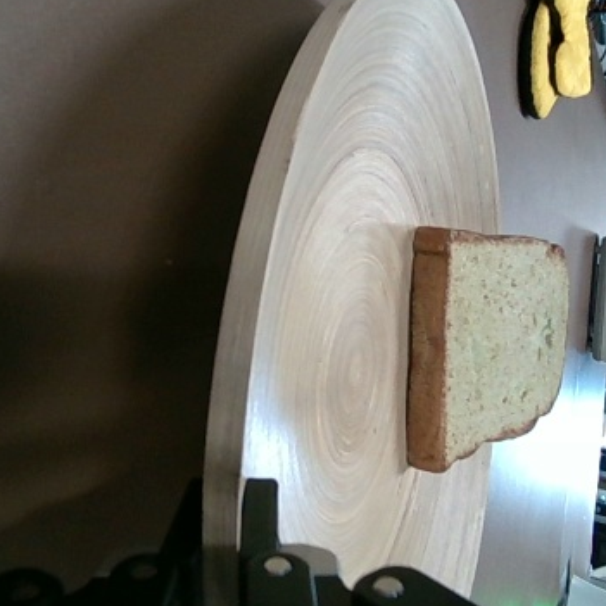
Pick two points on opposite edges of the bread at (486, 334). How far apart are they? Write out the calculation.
Physical span ~ 10.5 cm
Edges: (481, 443), (492, 235)
Span in pixels = sqrt((492 - 481)**2 + (443 - 235)**2) = 208 px
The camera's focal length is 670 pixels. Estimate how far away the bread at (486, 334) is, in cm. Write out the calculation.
Depth = focal length * physical span / span in pixels = 670 * 10.5 / 208 = 33.8 cm
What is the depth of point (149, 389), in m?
0.181
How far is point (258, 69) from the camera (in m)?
0.217
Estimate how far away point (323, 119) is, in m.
0.200
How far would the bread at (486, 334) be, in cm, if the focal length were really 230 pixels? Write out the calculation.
Depth = focal length * physical span / span in pixels = 230 * 10.5 / 208 = 11.6 cm
